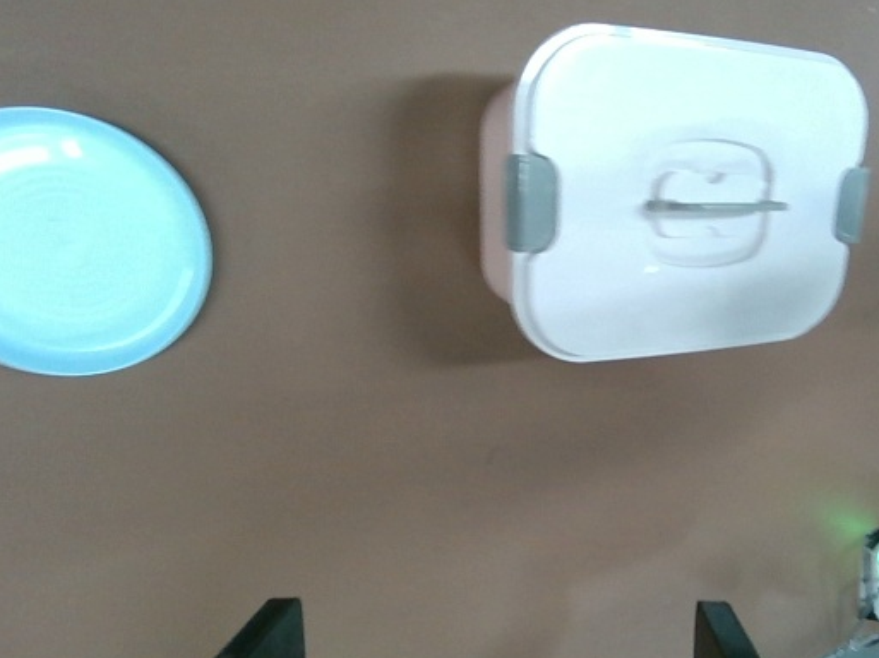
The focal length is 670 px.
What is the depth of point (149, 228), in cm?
49.0
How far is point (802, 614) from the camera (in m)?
0.986
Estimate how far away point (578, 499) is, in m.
0.741
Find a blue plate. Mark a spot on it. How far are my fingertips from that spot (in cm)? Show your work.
Where the fingertips would meet: at (498, 638), depth ~ 16.4 cm
Blue plate: at (98, 239), depth ~ 47.9 cm
Forward = object depth - fingertip depth = 47.9 - 16.4 = 31.5 cm
Right of the fingertips ~ -31.1 cm
Down from the fingertips ~ -17.1 cm
Total distance = sqrt(forward**2 + right**2 + down**2) = sqrt(31.5**2 + (-31.1)**2 + (-17.1)**2) = 47.5 cm
